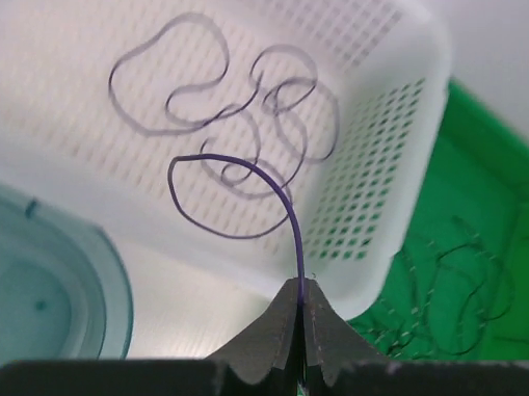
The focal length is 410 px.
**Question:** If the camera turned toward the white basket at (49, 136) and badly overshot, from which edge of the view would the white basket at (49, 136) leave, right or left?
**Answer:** right

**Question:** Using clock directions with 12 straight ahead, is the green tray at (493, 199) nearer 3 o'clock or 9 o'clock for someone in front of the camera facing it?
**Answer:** 9 o'clock

